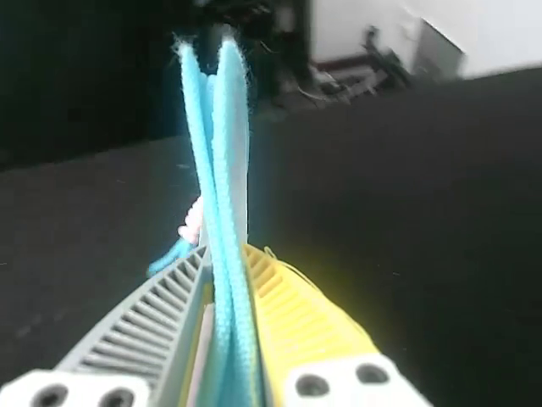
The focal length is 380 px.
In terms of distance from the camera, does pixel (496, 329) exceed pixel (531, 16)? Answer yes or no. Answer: no
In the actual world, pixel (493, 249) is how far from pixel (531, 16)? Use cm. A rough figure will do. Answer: 88 centimetres
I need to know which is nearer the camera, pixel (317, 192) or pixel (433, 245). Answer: pixel (433, 245)
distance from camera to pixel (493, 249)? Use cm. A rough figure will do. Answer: 31 centimetres
